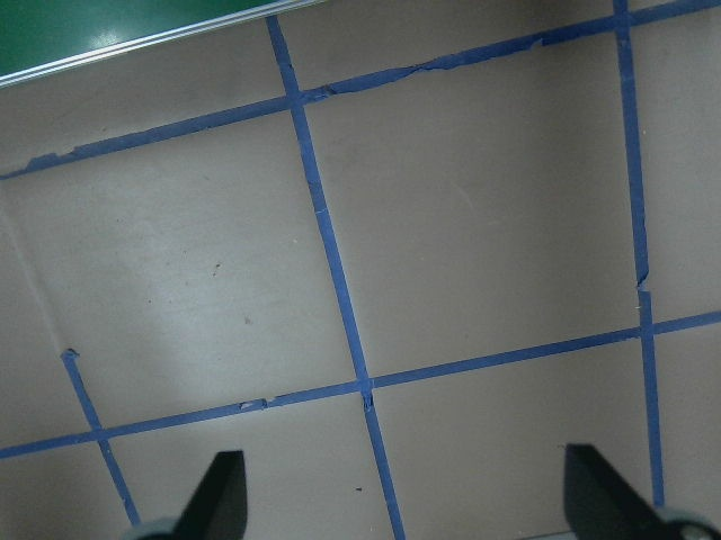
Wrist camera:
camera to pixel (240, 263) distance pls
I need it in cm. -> The camera is 43 cm from pixel (240, 263).
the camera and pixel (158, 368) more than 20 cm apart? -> yes
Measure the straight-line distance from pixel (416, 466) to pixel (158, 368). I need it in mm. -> Close to 247 mm.
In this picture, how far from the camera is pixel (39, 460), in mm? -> Roughly 486 mm.
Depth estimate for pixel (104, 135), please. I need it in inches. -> 16 in.
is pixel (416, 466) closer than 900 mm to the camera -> yes
